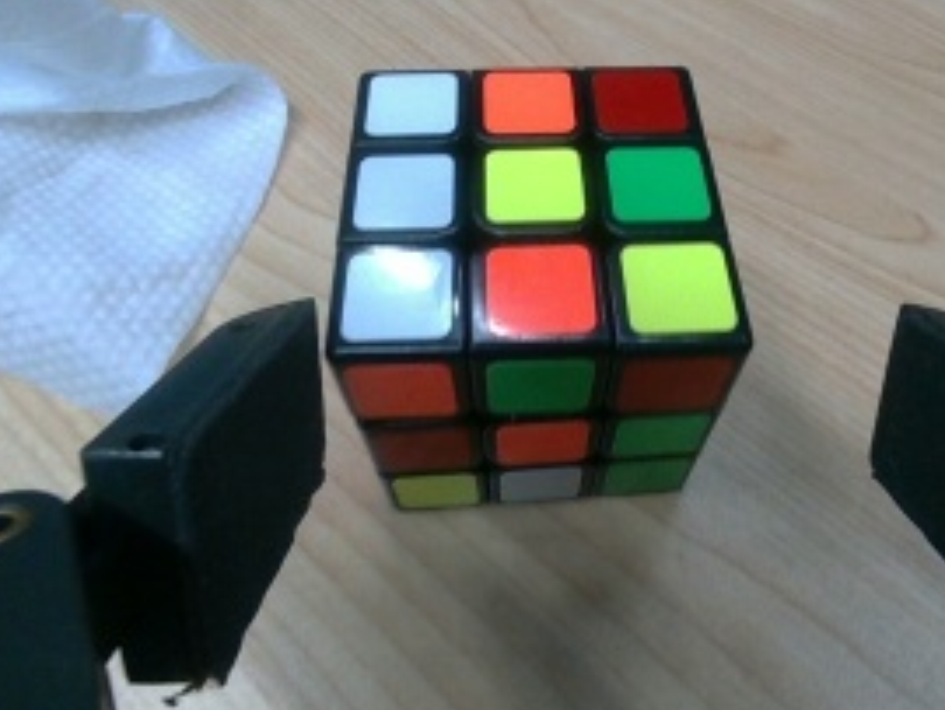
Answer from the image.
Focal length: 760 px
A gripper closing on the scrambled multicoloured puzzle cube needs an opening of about 0.048 metres.
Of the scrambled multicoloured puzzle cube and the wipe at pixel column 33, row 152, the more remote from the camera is the wipe.
